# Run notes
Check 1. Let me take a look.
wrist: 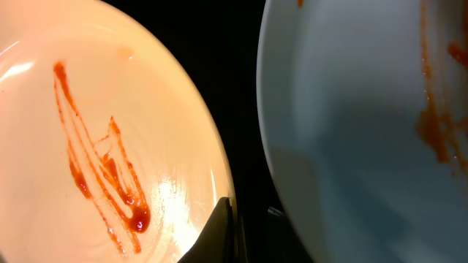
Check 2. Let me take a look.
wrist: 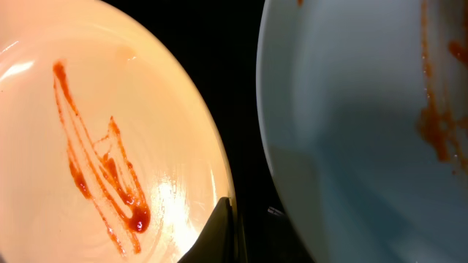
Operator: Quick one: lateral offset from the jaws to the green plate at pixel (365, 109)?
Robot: right by 4.4 centimetres
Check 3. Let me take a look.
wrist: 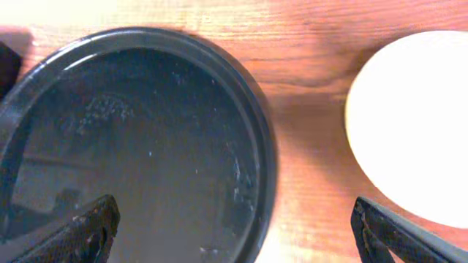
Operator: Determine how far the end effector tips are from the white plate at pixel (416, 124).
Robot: 25.2 centimetres
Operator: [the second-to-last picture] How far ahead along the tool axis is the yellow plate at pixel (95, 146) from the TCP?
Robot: 3.3 centimetres
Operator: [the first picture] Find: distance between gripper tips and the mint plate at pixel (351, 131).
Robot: 5.5 centimetres
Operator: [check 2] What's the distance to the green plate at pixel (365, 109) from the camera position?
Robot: 7.7 centimetres
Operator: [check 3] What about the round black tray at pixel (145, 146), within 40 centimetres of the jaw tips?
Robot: yep
